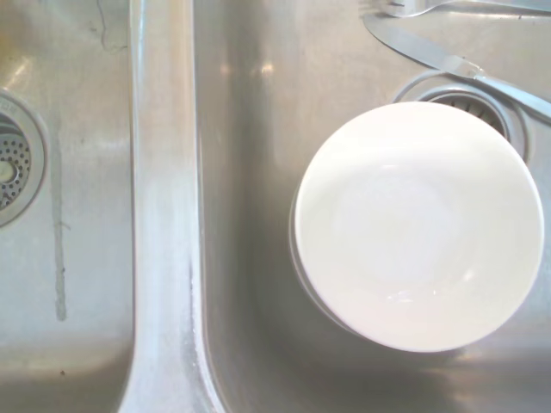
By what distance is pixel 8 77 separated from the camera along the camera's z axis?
1.356 feet

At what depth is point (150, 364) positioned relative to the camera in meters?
0.225

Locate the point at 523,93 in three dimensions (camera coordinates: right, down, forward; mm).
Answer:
(192, -93, 417)

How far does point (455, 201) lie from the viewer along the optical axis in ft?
1.111

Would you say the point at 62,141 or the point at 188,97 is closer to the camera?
the point at 188,97

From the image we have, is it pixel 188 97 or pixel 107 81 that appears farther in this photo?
pixel 107 81

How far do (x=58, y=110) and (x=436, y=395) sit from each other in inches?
14.22

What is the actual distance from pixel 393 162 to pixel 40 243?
27.8 cm

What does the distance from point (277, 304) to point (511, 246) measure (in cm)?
17.6

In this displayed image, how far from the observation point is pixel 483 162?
0.332 meters

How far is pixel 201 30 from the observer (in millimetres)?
257

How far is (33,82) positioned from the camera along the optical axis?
0.414 metres

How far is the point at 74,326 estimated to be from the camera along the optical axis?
1.327 feet

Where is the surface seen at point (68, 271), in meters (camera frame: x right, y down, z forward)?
(-0.168, 0.049, 0.407)

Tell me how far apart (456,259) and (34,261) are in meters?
0.315

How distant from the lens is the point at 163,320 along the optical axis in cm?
22.8

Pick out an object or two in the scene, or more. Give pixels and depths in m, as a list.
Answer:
- white bowl (417, 224): 0.341 m
- divider (164, 216): 0.232 m
